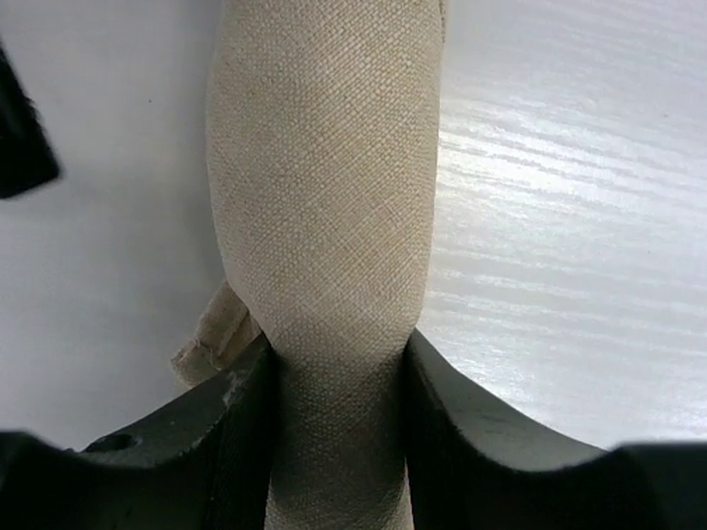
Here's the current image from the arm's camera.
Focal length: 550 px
[request] How far back from the lens is the point at (x=65, y=440) (centimeters)?
[reply] About 15.2 cm.
[request] Report the depth value at the point at (x=44, y=245). Report lengths in centimeters.
[reply] About 14.6 cm.
[request] I need to know: is the point at (x=450, y=238) nearer the camera than the point at (x=418, y=83) is?
[reply] No.
[request] Work out how far the point at (x=42, y=41) is from the camera's viewpoint. Report lengths in centimeters.
[reply] About 14.0 cm.
[request] How far does the point at (x=165, y=125) lie from the point of view of this shot (centimeters)?
[reply] About 14.5 cm.
[request] Camera-to-point at (x=671, y=4) range (centimeters)?
[reply] About 15.3 cm.
